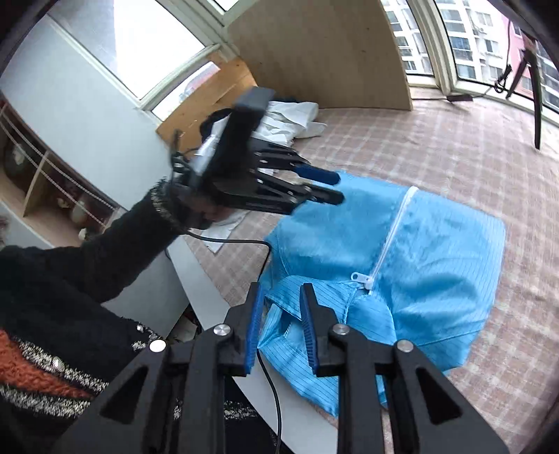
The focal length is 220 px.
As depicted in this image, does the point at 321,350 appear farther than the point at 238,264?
No

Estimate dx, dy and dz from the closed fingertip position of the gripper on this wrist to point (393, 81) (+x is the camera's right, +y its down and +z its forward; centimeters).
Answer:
(24.1, -35.6, 19.7)

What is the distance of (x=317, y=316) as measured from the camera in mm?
87

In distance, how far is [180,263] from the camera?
0.53m

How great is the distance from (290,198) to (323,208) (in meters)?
0.09

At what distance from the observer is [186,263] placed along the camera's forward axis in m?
0.51

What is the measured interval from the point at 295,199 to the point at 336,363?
0.536 feet

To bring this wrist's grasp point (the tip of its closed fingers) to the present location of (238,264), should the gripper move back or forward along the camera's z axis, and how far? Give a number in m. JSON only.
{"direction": "forward", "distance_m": 0.282}

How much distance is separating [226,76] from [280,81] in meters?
0.31

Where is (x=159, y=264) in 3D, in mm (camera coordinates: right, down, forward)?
(-512, 137, 813)

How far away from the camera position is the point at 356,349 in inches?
2.47

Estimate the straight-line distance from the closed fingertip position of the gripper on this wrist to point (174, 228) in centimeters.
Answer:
20.1

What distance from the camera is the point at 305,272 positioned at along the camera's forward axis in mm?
265

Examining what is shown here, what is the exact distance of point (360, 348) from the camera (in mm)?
63

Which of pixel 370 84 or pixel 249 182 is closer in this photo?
pixel 249 182

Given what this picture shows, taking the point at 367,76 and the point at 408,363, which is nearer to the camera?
the point at 408,363

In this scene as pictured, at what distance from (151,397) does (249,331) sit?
0.05 m

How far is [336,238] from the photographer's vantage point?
259 mm

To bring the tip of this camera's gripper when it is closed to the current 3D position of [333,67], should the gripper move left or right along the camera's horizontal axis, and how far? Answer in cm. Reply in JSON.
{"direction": "right", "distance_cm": 12.9}

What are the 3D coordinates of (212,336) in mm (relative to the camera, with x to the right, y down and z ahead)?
(-25, 38, 70)

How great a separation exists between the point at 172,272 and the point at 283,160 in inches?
32.73

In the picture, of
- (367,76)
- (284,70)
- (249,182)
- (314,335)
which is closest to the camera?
(314,335)

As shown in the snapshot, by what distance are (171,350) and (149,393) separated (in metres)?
0.03

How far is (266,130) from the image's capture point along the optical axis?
0.51 m

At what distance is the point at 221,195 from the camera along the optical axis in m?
0.19

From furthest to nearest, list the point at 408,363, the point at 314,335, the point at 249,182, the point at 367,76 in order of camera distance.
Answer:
the point at 367,76 → the point at 249,182 → the point at 314,335 → the point at 408,363

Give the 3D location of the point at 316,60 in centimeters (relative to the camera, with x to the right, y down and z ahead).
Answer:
(9.1, -42.6, 40.5)
